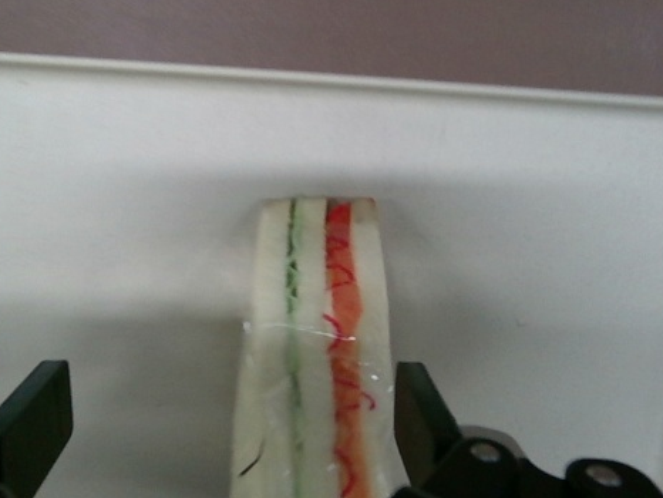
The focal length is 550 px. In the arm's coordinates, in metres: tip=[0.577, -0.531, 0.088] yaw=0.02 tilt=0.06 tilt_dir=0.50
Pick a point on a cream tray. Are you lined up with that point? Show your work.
Cream tray: at (34, 201)
Where the gripper would land: (238, 331)
Offset right in the picture ≈ -0.086 m
Offset up in the picture ≈ 0.039 m
Picture right, in the arm's axes = (cos(yaw), sin(yaw)) = (cos(0.02), sin(0.02)) = (1.000, 0.020)
Picture up, in the arm's axes = (-sin(yaw), cos(yaw)) = (-0.020, 1.000)
Move = offset right · picture right + offset up · picture up = -0.086 · (1.000, 0.020) + 0.039 · (-0.020, 1.000) = (-0.087, 0.037) m
Target = tip + move = (0.577, -0.531) + (-0.087, 0.037) = (0.490, -0.494) m
Distance to move = √((-0.087)² + 0.037²) = 0.095 m
Lined up (within 0.02 m)? 0.095 ≥ 0.02, so no
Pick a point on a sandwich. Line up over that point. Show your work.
Sandwich: at (317, 342)
Where the gripper would land: (238, 331)
Offset right in the picture ≈ 0.026 m
Offset up in the picture ≈ 0.000 m
Picture right, in the arm's axes = (cos(yaw), sin(yaw)) = (cos(0.02), sin(0.02)) = (1.000, 0.020)
Picture up, in the arm's axes = (-sin(yaw), cos(yaw)) = (-0.020, 1.000)
Move = offset right · picture right + offset up · picture up = 0.026 · (1.000, 0.020) + 0.000 · (-0.020, 1.000) = (0.026, 0.001) m
Target = tip + move = (0.577, -0.531) + (0.026, 0.001) = (0.603, -0.530) m
Distance to move = √(0.026² + 0.001²) = 0.026 m
Lined up before the move (within 0.02 m)? 0.026 ≥ 0.02, so no
